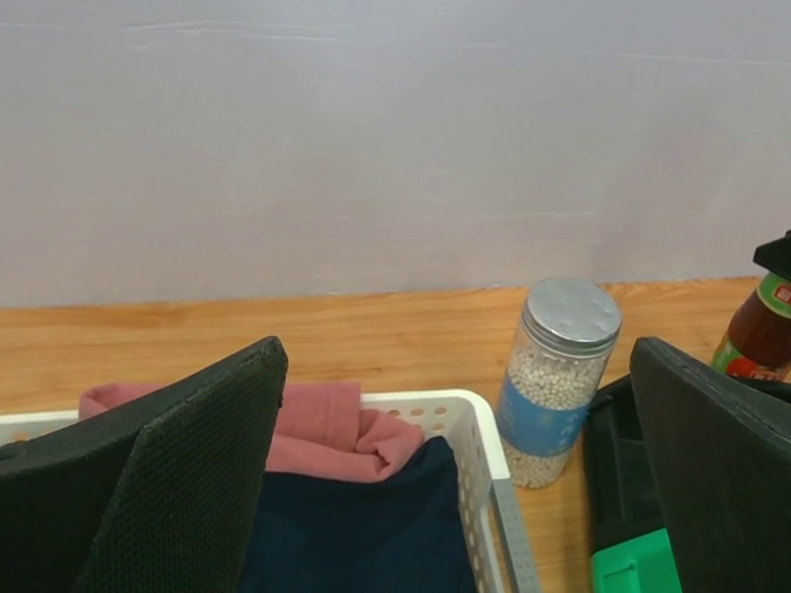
Q1. I'm curious how wide the jar lid at (x=571, y=319) is.
A1. 5.7 cm

Q2. Of the jar lid at (x=571, y=319) and the sauce bottle at (x=762, y=345), which one is farther from the camera?
A2. the sauce bottle

